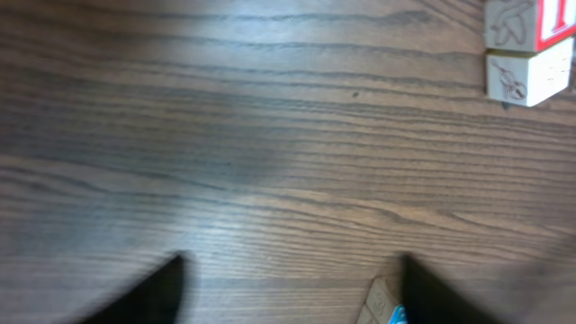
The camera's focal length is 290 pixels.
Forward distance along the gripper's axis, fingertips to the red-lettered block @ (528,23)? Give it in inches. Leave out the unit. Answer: 3.9
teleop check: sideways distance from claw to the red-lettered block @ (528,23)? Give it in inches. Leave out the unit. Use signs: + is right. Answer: +5.0
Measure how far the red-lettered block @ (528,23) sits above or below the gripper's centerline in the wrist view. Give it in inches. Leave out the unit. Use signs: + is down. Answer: -2.8
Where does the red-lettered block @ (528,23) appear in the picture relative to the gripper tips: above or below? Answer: above
